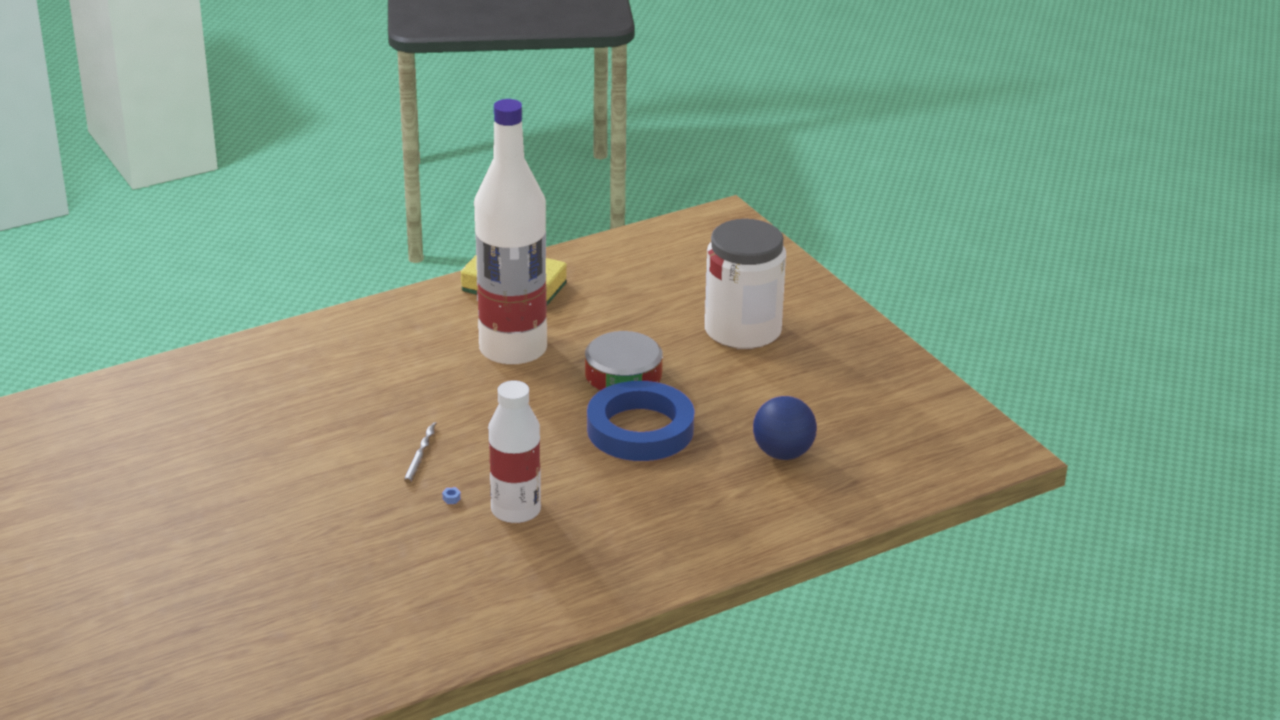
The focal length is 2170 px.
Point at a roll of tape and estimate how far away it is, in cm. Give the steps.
Position in the image: (640, 441)
Edges: (587, 421), (693, 421)
Span in the image = 693 − 587 = 106 px
Physical span ≈ 11.1 cm
Depth = focal length × physical span ÷ span in the image = 2170 × 11.1 ÷ 106 = 227.2 cm
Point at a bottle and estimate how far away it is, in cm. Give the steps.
Position in the image: (511, 248)
Edges: (475, 231), (545, 231)
Span in the image = 545 − 475 = 70 px
Physical span ≈ 7.5 cm
Depth = focal length × physical span ÷ span in the image = 2170 × 7.5 ÷ 70 = 232.5 cm
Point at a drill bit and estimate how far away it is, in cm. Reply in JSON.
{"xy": [419, 455], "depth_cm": 224.5}
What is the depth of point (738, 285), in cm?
238.3
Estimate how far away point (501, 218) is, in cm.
230.2
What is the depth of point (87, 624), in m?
2.03
